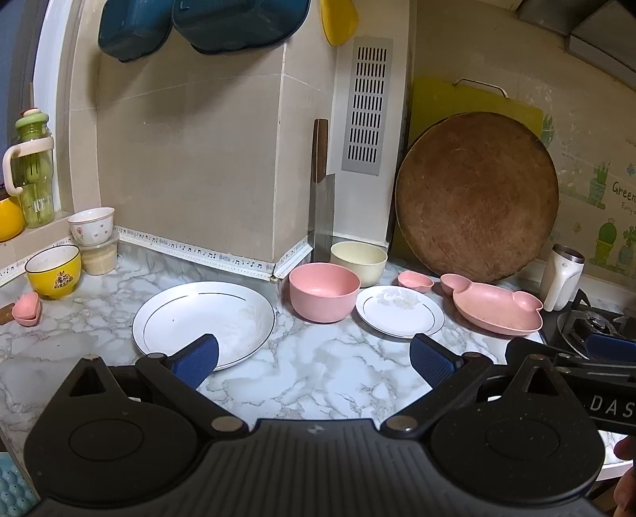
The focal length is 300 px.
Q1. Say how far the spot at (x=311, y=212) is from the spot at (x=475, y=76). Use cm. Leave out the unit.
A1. 52.7

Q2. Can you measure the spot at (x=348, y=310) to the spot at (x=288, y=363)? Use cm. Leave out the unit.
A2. 13.5

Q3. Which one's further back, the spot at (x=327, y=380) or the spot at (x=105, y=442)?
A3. spot at (x=327, y=380)

